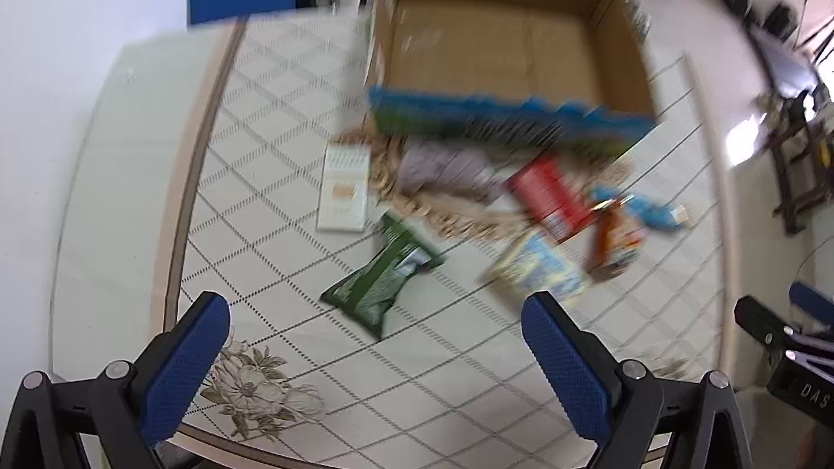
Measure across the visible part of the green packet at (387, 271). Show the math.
Real size ~ 11.0 cm
Endpoints: (351, 318), (415, 236)
Apparent size = sqrt((415 - 351)**2 + (318 - 236)**2) = 104 px
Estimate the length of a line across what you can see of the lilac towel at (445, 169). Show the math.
Real size ~ 10.7 cm
Endpoints: (399, 165), (495, 175)
Apparent size = sqrt((495 - 399)**2 + (175 - 165)**2) = 97 px
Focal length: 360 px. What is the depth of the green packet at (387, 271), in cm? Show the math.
Depth = focal length * real size / apparent size = 360 * 11.0 / 104 = 38.1 cm
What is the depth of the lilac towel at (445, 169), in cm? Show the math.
Depth = focal length * real size / apparent size = 360 * 10.7 / 97 = 39.7 cm
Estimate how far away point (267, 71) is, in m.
0.461
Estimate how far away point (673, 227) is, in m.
0.334
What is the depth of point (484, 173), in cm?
37.4
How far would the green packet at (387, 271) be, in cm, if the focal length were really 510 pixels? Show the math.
Depth = focal length * real size / apparent size = 510 * 11.0 / 104 = 53.9 cm
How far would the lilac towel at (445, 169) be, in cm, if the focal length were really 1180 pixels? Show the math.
Depth = focal length * real size / apparent size = 1180 * 10.7 / 97 = 130.2 cm
